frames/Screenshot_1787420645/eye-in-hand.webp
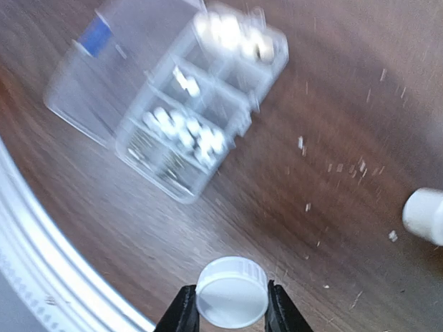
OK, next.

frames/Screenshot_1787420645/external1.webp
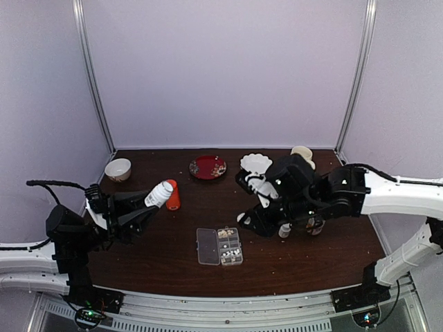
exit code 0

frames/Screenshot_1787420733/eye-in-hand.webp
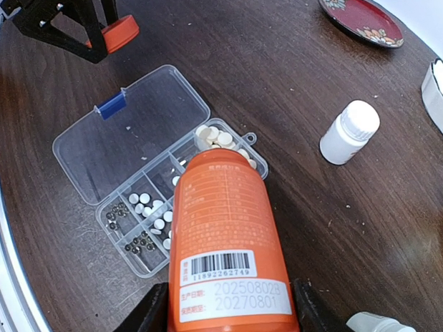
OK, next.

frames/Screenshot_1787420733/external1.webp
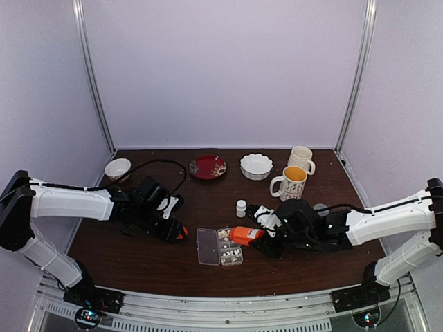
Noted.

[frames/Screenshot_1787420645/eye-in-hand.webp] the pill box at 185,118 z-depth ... 0.16 m
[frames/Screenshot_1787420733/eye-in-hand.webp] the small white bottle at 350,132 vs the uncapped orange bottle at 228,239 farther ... the small white bottle
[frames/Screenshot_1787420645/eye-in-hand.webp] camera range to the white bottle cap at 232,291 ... 0.08 m
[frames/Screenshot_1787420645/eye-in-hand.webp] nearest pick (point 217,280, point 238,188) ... point 217,280
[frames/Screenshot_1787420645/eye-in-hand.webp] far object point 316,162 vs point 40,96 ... point 40,96
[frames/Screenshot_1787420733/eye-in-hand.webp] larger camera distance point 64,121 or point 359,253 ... point 64,121
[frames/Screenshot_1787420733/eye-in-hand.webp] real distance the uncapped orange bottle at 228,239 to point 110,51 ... 0.18 m
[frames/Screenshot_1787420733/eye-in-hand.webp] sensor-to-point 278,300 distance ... 0.07 m
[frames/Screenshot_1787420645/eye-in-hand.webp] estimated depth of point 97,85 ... 0.18 m
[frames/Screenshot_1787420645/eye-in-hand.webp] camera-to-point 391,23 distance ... 0.15 m
